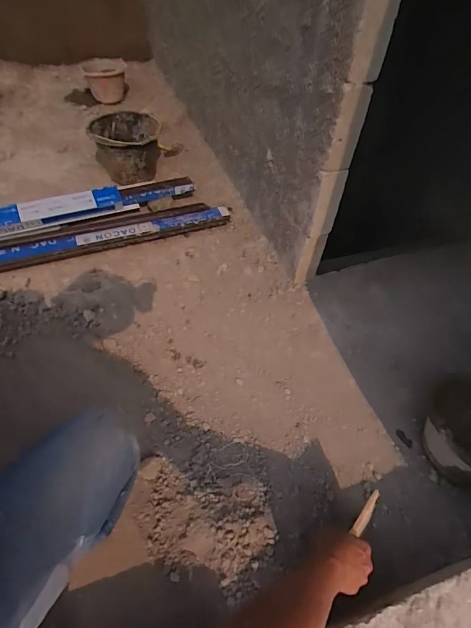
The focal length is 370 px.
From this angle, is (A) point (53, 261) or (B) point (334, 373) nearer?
(B) point (334, 373)

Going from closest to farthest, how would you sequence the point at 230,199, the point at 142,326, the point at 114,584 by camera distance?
the point at 114,584 < the point at 142,326 < the point at 230,199

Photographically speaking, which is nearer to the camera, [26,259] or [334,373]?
[334,373]

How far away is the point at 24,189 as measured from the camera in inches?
61.21

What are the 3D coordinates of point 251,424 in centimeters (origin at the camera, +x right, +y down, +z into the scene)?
(4.0, 27.8, 92.8)

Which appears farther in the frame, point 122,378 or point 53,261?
point 53,261

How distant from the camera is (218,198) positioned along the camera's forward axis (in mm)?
1523

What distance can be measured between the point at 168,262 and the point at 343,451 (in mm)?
824

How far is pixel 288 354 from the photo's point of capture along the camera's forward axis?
3.589ft

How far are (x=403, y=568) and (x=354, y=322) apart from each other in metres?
0.659

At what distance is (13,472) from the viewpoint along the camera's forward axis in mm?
511

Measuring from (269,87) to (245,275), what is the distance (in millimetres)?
572

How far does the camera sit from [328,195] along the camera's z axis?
1001 millimetres

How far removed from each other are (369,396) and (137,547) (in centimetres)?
67.5

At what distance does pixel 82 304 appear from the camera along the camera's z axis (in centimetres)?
114.3

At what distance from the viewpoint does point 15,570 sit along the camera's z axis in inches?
17.85

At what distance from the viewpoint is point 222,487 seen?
787 millimetres

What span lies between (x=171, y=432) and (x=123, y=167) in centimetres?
111.3

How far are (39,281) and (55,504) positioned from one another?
0.878m

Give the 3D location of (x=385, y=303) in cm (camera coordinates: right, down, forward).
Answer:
(48.8, -3.3, 120.3)

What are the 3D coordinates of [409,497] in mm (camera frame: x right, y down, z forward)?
(391, 412, 830)

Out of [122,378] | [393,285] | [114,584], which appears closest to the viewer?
[114,584]

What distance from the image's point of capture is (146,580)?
0.708m
